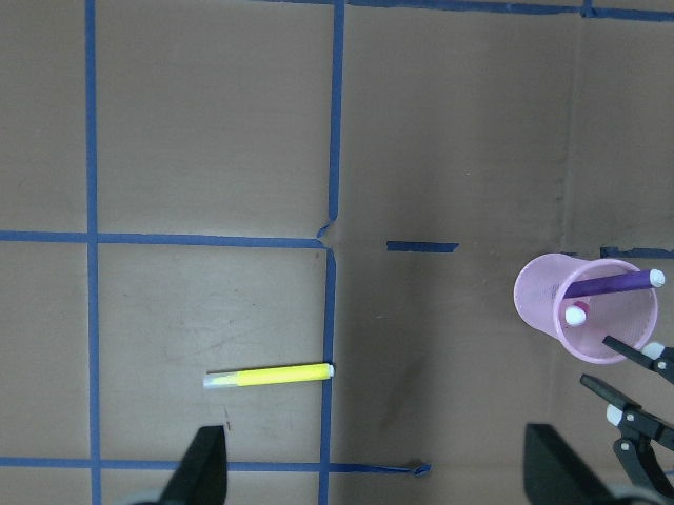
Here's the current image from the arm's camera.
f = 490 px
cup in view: Yes
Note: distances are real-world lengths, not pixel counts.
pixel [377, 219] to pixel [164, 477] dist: 350 mm
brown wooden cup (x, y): Brown wooden cup not found
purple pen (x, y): [606, 282]
